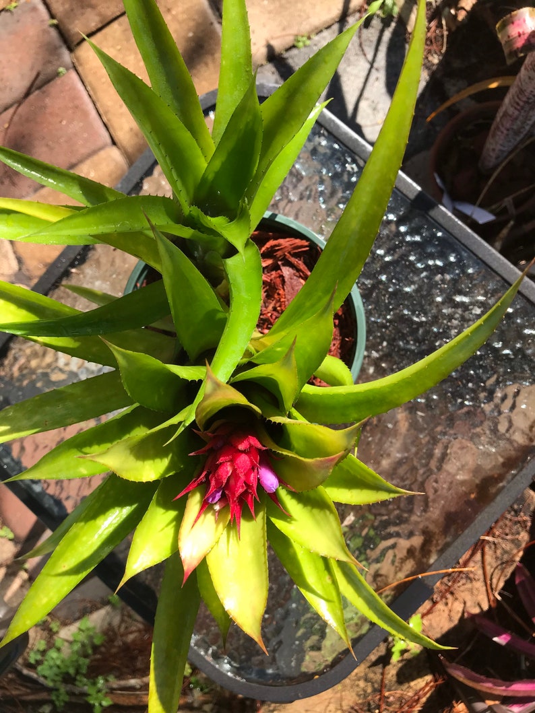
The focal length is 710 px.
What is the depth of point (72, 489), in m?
0.60
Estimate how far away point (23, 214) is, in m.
0.40
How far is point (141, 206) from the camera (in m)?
0.37
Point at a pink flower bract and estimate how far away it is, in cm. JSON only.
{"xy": [234, 470], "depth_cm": 35.1}
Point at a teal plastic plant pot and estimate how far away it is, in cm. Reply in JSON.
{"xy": [319, 242], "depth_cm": 52.6}
